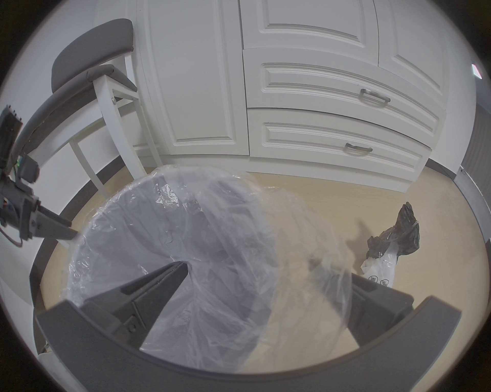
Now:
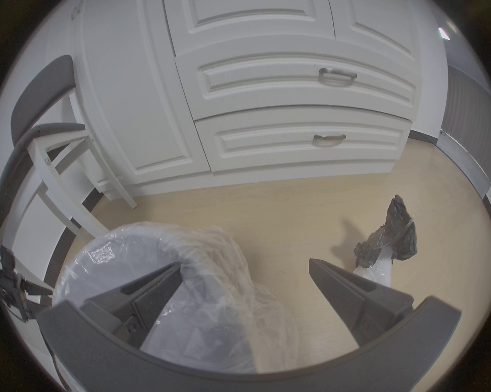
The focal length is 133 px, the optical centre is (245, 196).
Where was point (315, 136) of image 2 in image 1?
[347, 144]
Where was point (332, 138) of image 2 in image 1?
[360, 149]
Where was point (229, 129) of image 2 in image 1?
[276, 122]
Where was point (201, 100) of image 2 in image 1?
[258, 92]
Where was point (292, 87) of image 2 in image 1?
[336, 99]
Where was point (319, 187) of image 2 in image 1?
[341, 190]
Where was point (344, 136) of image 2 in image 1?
[371, 149]
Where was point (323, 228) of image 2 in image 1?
[340, 223]
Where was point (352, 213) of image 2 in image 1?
[366, 217]
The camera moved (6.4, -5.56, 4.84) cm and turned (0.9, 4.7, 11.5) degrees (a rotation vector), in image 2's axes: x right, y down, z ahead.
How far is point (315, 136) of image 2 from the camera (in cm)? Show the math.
In image 1: (347, 144)
Lens distortion: too large to triangulate
Estimated depth ≈ 35.0 cm
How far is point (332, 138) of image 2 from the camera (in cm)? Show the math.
In image 1: (360, 149)
Lens distortion: too large to triangulate
Estimated depth ≈ 34.5 cm
